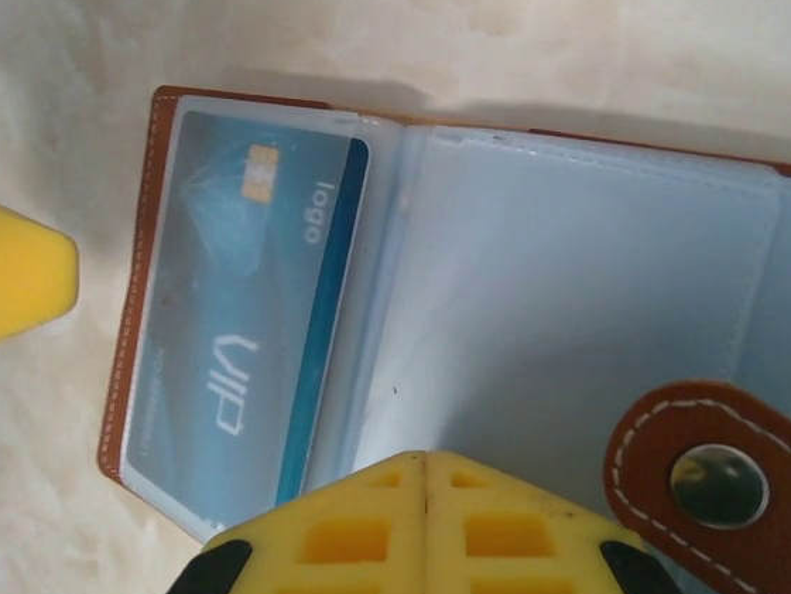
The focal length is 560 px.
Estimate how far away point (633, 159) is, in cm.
8.3
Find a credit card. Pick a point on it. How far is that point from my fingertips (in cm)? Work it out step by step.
Where the fingertips would meet: pixel (429, 480), depth ≈ 9.3 cm
Credit card: pixel (263, 194), depth ≈ 11.2 cm
Forward = object depth − fingertip depth = 11.2 − 9.3 = 1.9 cm
Right of the fingertips ≈ -3.3 cm
Down from the fingertips ≈ -5.1 cm
Total distance = √(forward² + right² + down²) = √(1.9² + (-3.3)² + (-5.1)²) = 6.4 cm
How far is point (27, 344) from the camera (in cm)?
18.0
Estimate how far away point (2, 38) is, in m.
0.19
